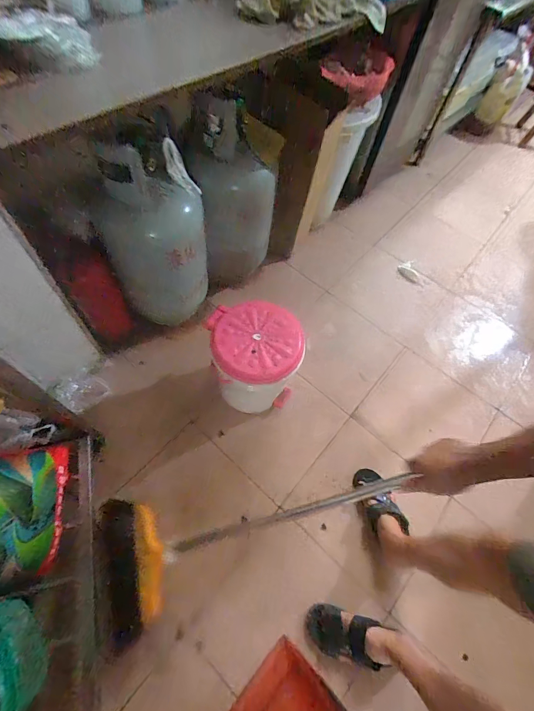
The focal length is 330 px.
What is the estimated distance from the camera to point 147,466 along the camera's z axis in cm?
103.2

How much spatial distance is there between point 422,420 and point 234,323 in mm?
814

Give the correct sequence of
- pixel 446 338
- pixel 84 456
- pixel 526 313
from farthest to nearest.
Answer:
pixel 526 313 → pixel 446 338 → pixel 84 456

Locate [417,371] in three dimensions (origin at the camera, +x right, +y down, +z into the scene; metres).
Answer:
(0.589, 0.059, 1.317)

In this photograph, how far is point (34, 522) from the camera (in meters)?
0.745

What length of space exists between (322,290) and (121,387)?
35.61 inches

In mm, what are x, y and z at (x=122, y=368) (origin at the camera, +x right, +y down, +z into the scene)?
(-531, 45, 1188)

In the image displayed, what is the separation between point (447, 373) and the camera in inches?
52.53

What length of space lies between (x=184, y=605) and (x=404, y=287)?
1445 millimetres

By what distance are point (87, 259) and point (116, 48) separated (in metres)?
0.594

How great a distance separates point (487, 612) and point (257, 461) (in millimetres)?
772

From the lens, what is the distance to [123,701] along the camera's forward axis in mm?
765

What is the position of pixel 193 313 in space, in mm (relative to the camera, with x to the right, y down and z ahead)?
(-288, -166, 1273)

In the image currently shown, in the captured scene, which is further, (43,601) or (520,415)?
(520,415)

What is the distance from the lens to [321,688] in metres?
0.749

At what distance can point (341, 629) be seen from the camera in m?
0.888

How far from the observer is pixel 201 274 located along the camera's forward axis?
118.9 cm

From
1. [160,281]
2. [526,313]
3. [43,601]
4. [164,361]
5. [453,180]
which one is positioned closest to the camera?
[43,601]

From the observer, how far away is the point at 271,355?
36.08 inches

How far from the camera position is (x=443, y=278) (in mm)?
1587

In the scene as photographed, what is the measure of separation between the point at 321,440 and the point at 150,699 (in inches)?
31.47

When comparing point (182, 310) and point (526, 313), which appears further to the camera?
point (526, 313)

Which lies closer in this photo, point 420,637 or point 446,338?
point 420,637
